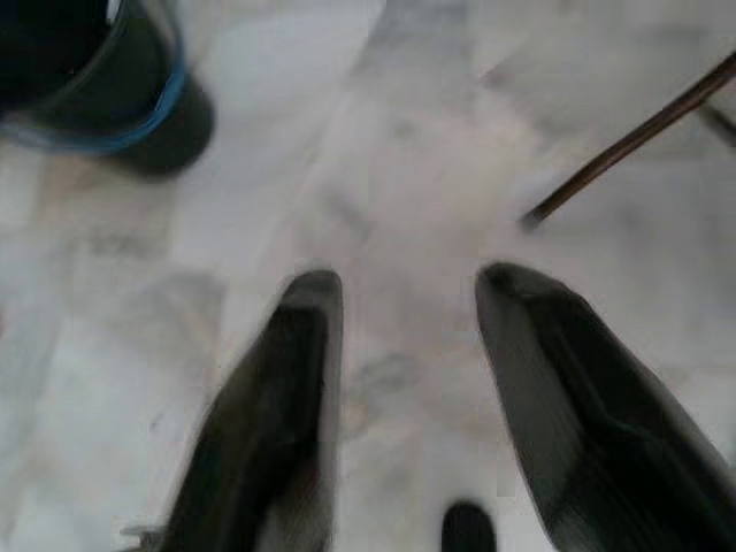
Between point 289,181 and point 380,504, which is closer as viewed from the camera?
point 380,504

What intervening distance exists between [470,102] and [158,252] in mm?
616

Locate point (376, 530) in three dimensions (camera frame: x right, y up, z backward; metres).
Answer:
(0.013, -0.362, -0.636)

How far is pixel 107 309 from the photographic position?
83.9cm

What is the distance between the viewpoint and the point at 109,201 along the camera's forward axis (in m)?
0.892

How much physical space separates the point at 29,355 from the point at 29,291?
12.5 cm

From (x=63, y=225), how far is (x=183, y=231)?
0.270m

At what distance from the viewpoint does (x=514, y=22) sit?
820mm

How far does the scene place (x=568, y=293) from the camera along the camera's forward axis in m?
0.075

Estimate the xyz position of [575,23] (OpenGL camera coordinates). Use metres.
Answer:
(0.369, 0.434, -0.817)

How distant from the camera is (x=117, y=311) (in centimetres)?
83.3

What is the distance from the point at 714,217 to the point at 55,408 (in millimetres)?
1177

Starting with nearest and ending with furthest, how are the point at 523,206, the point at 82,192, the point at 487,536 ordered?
1. the point at 487,536
2. the point at 523,206
3. the point at 82,192

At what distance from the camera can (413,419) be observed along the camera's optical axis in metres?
0.664

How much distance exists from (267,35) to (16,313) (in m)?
0.720

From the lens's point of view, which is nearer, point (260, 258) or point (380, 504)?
point (380, 504)

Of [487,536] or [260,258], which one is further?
[260,258]

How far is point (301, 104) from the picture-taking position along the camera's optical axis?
847 millimetres

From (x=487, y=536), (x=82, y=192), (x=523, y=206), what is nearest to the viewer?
(x=487, y=536)

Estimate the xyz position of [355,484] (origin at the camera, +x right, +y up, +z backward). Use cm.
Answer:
(-1.6, -30.9, -65.9)

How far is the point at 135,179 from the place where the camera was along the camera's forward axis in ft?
2.922

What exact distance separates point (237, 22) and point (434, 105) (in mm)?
440

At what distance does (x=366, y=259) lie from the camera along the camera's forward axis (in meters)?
0.756
